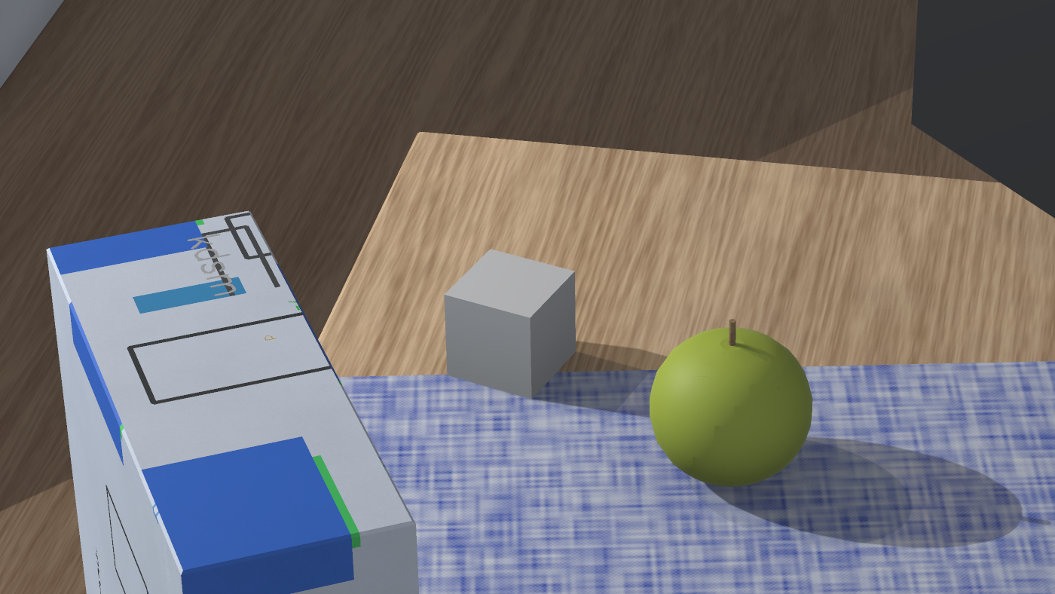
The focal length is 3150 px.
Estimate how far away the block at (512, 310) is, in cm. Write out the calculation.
Real size ≈ 5.2 cm
Edge pixels: (492, 388), (526, 259)
Size in the image = √((526 - 492)² + (388 - 259)²) = 133 px
Distance = focal length · real size / size in the image = 3150 · 5.2 / 133 = 123.2 cm
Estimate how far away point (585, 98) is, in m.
2.794
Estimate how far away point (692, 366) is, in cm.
114.5
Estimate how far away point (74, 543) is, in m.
2.252
